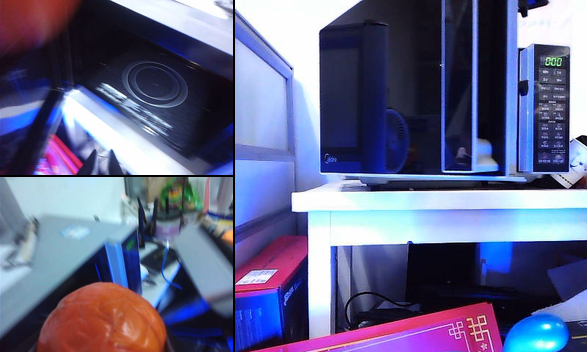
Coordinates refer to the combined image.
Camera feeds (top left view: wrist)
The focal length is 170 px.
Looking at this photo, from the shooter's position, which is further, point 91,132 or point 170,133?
point 91,132

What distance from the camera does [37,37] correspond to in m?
0.26

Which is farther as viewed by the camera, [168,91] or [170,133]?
[168,91]

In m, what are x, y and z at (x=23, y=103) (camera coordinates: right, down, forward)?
(-0.170, 0.030, 0.298)

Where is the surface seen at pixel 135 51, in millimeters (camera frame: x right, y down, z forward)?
(51, -107, 505)

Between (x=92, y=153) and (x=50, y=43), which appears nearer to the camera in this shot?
(x=92, y=153)

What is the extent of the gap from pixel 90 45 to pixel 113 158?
325 mm

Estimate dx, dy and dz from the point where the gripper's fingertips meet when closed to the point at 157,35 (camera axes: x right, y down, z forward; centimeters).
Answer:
(5.6, -10.0, 10.7)

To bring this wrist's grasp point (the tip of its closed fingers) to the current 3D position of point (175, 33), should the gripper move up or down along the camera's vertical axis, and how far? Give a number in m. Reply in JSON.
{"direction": "up", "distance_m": 0.097}

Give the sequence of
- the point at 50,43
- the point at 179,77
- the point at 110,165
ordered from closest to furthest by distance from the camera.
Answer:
the point at 110,165, the point at 50,43, the point at 179,77

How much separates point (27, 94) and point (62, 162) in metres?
0.35

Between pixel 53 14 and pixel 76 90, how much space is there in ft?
0.62

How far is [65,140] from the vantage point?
62.6 cm

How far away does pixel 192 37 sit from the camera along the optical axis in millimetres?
177

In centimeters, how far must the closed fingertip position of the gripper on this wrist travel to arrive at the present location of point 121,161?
29.1

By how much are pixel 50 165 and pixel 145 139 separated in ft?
1.43

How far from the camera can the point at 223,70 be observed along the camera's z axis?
178 millimetres

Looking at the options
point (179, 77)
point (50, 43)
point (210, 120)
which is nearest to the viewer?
point (50, 43)

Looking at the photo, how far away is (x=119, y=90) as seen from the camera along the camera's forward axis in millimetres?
395

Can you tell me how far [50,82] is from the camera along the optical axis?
35.8 cm

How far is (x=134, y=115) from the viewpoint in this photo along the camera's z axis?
1.174 ft

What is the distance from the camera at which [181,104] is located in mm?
390

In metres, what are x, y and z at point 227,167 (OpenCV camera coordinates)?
(0.165, 0.123, 0.252)

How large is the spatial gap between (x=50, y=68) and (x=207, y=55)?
28.0cm

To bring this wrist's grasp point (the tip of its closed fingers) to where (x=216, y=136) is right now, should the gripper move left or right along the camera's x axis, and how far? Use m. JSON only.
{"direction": "right", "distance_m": 0.154}

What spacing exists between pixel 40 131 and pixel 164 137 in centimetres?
25.1

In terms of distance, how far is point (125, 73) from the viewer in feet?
1.44
